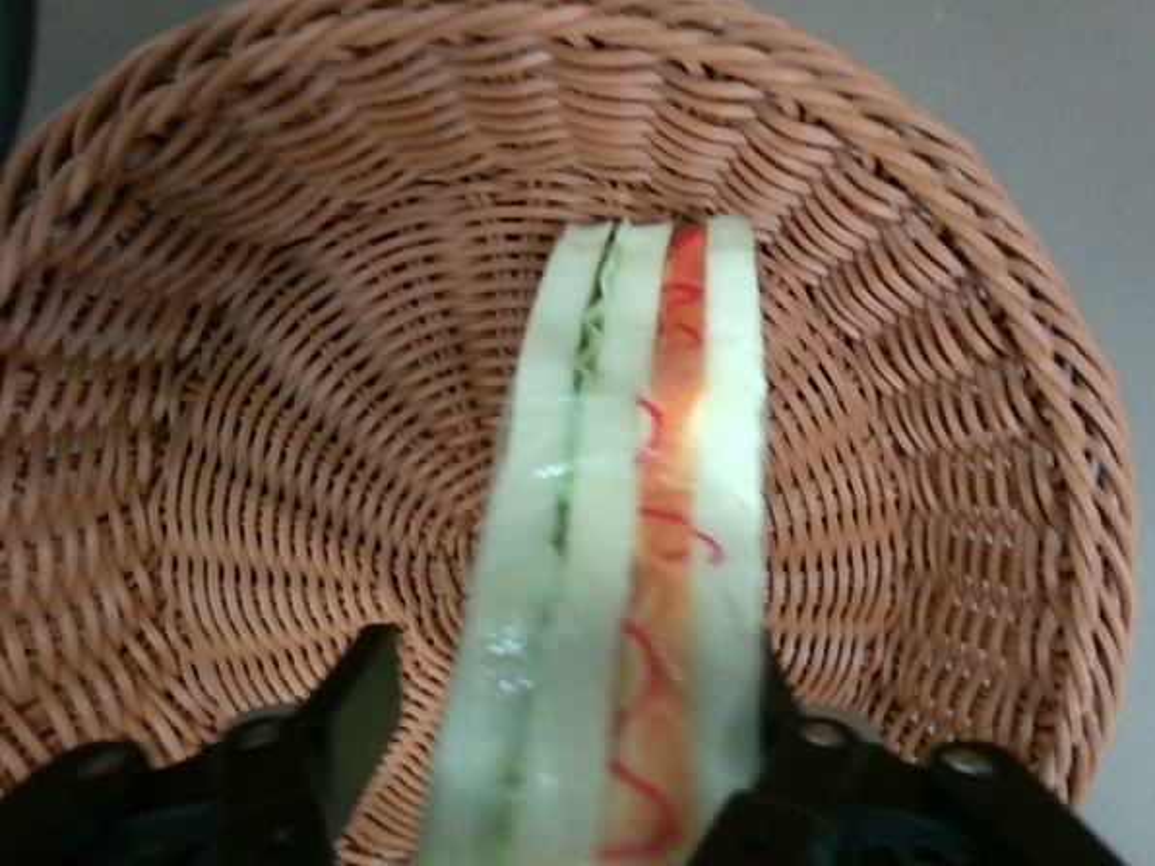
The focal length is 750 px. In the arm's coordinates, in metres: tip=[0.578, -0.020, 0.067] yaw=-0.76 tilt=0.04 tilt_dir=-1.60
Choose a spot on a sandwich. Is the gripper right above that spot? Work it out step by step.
Sandwich: pixel (621, 576)
Where the gripper would land: (569, 651)
Gap right in the image ≈ 0.011 m
Gap up in the image ≈ 0.029 m
Image right, in the arm's axes = (cos(yaw), sin(yaw)) = (cos(-0.76), sin(-0.76)) = (0.725, -0.689)
Image up, in the arm's axes = (-sin(yaw), cos(yaw)) = (0.689, 0.725)
Move = gap right · image right + gap up · image up = 0.011 · (0.725, -0.689) + 0.029 · (0.689, 0.725) = (0.028, 0.013) m
New position = tip + move = (0.578, -0.020) + (0.028, 0.013) = (0.606, -0.007) m
Distance to move = √(0.028² + 0.013²) = 0.031 m
Lined up (within 0.02 m)? 0.031 ≥ 0.02, so no
